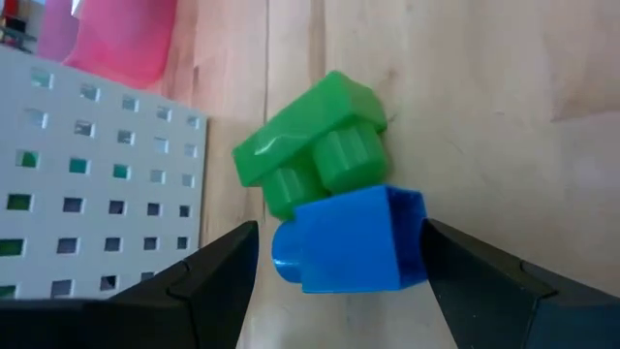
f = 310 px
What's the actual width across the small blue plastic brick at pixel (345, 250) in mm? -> I'd say 32 millimeters.
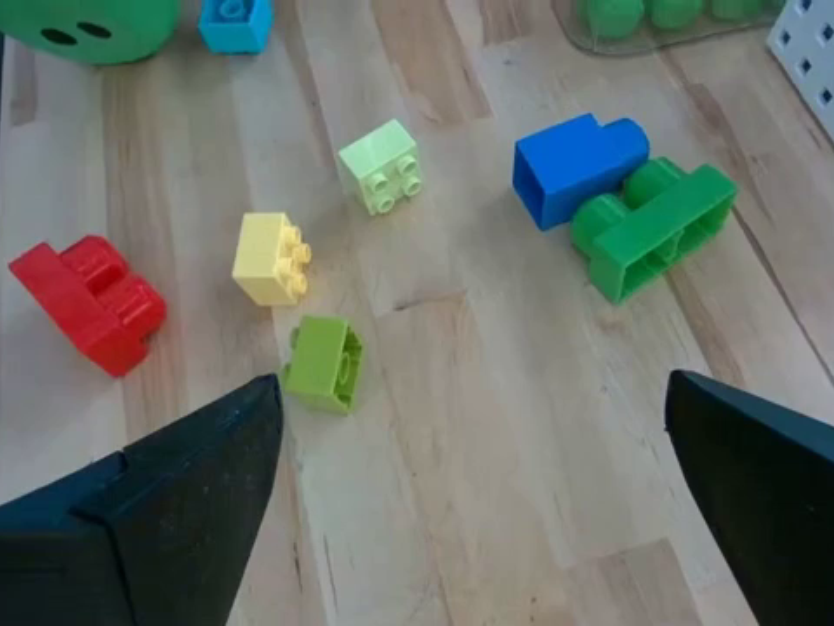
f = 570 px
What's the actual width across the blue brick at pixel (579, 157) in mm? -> I'd say 36 millimeters.
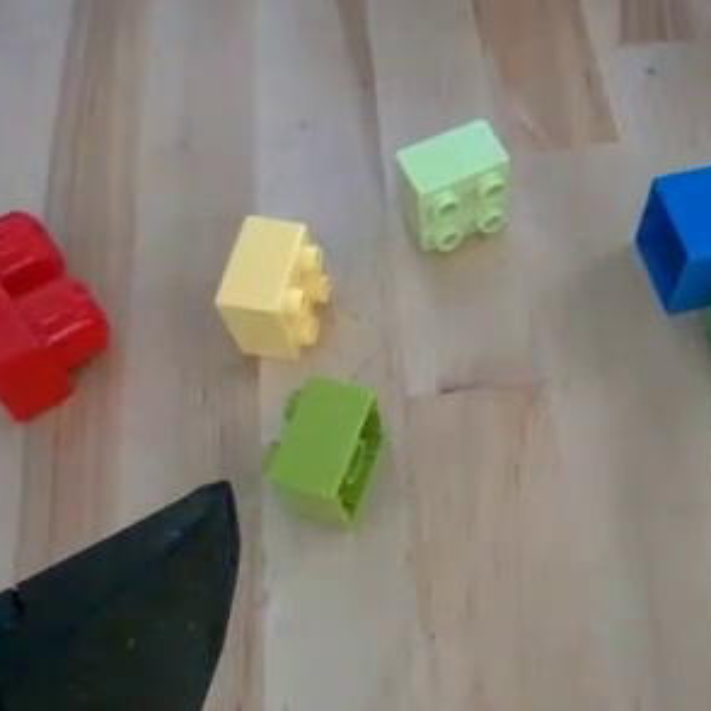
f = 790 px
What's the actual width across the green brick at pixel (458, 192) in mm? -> I'd say 36 millimeters.
